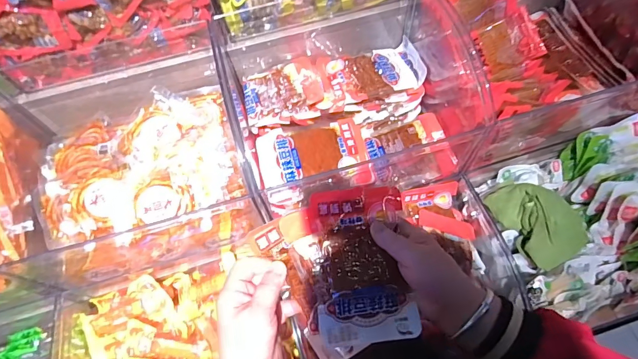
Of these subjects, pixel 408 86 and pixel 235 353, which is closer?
pixel 235 353

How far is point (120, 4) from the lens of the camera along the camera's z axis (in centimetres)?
44.6

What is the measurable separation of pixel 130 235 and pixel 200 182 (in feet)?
0.35

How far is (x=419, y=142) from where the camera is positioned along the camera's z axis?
1.788 ft

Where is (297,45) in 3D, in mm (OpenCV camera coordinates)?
(-35, -210, 569)

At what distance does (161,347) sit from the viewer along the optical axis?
509mm

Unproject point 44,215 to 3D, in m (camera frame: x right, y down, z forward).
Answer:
(-0.369, 0.048, 0.486)

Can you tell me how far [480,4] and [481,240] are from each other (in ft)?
1.12

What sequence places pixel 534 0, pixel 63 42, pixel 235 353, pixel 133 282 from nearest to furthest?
pixel 235 353 → pixel 63 42 → pixel 133 282 → pixel 534 0

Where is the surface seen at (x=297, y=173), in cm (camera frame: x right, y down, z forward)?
(-2.8, -0.7, 47.0)

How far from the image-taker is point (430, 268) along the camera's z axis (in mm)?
335

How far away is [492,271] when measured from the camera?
1.819ft

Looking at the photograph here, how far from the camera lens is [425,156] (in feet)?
1.78

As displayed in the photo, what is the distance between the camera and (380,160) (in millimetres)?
525

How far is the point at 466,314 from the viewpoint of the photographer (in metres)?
0.32

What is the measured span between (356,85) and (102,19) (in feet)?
1.16

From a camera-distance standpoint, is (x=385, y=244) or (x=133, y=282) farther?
(x=133, y=282)

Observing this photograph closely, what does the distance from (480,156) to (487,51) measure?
14.6 cm

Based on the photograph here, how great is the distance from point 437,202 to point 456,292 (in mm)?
252

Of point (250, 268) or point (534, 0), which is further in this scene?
point (534, 0)

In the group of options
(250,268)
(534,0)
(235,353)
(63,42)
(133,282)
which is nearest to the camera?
(235,353)

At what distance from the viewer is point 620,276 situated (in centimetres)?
52.4

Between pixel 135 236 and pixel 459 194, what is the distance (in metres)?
0.47
